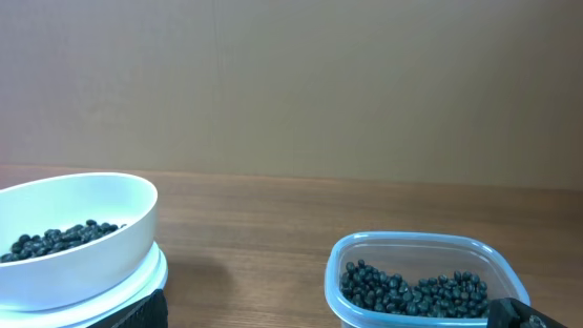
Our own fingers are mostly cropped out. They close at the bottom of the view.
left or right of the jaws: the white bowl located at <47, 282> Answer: left
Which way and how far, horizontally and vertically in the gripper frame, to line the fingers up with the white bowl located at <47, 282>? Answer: left: 215 mm; down: 98 mm
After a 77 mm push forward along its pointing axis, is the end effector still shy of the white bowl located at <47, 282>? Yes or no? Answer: yes
